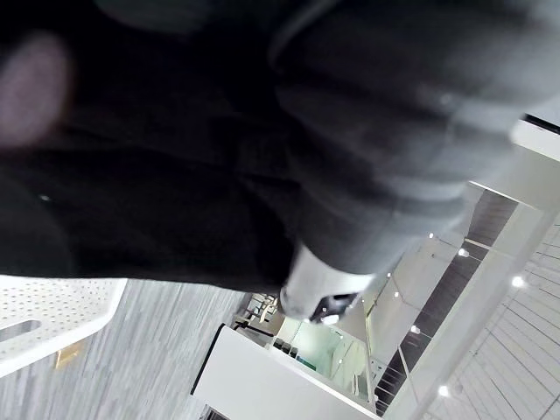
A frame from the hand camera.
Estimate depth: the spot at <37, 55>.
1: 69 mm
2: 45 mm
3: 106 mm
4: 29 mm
1

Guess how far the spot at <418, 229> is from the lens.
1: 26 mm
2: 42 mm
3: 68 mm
3

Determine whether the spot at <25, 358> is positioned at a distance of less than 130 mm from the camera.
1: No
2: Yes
1

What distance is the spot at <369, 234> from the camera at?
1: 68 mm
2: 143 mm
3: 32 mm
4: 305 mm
1

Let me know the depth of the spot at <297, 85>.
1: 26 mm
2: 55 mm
2

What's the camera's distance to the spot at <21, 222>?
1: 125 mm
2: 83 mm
2

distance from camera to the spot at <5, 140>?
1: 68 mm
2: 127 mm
1

